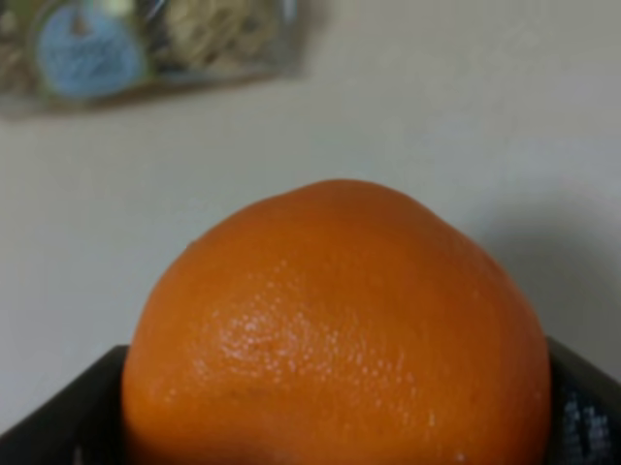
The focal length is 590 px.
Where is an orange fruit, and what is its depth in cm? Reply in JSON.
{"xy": [333, 326], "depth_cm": 7.9}
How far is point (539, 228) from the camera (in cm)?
23.0
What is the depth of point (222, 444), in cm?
8.3
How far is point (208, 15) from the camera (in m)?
0.191
